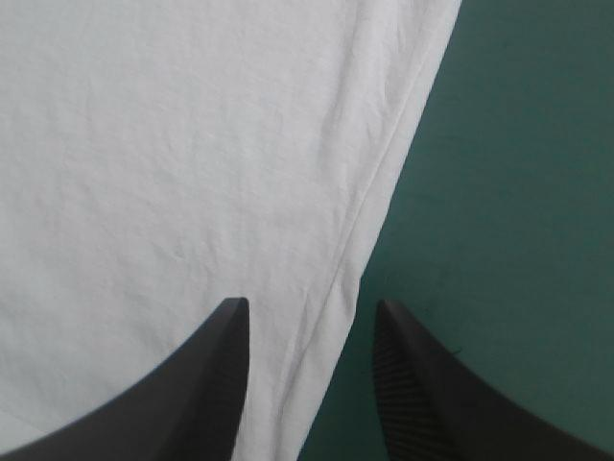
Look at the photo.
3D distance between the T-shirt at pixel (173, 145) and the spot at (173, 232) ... 46 millimetres
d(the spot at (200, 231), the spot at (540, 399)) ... 179 millimetres
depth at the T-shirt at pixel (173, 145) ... 249 millimetres
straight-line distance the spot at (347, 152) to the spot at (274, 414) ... 132 millimetres
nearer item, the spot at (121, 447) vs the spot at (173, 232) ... the spot at (121, 447)
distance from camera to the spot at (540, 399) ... 219 millimetres
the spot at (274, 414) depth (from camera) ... 227 millimetres
